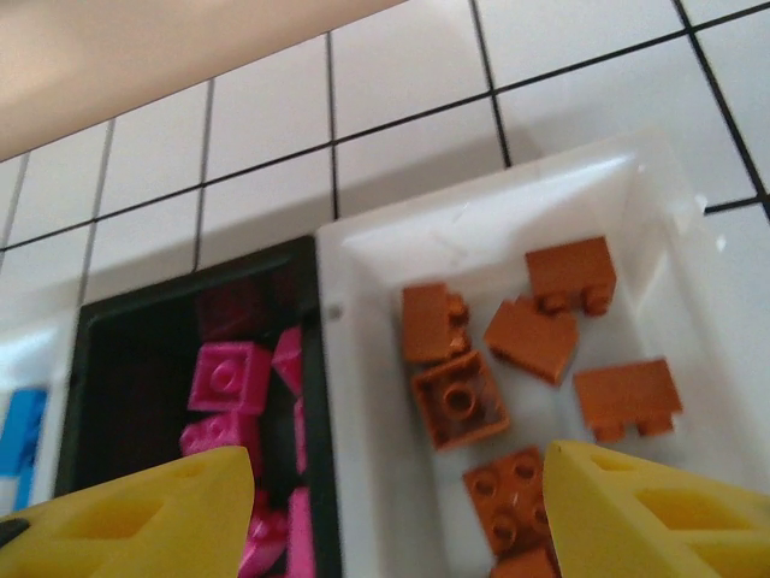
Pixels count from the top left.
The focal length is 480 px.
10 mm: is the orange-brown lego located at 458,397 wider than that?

Yes

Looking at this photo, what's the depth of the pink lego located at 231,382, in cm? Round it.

23 cm

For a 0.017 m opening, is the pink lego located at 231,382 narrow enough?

No

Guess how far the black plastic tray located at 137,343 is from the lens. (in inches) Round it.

9 in

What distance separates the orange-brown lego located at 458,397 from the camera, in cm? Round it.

20 cm

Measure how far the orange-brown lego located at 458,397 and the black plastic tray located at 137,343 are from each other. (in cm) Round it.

15 cm

